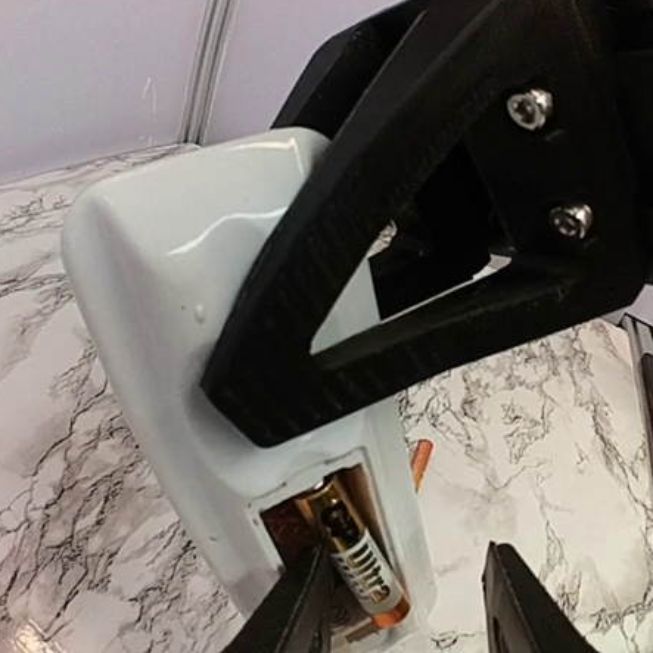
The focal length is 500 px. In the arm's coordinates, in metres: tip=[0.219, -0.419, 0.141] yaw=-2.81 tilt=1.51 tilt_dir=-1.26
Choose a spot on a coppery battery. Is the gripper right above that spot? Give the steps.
Coppery battery: at (326, 506)
Going straight down, the gripper lands at: (390, 595)
Gap right in the image ≈ -0.019 m
Gap up in the image ≈ 0.002 m
Image right, in the arm's axes = (cos(yaw), sin(yaw)) = (cos(-2.81), sin(-2.81)) = (-0.946, -0.326)
Image up, in the arm's axes = (-sin(yaw), cos(yaw)) = (0.326, -0.946)
Move = gap right × image right + gap up × image up = -0.019 × (-0.946, -0.326) + 0.002 × (0.326, -0.946) = (0.019, 0.004) m
Goal = tip + move = (0.219, -0.419) + (0.019, 0.004) = (0.238, -0.415) m
Distance to move = √(0.019² + 0.004²) = 0.019 m
Lined up (within 0.02 m)? 0.019 < 0.02, so yes
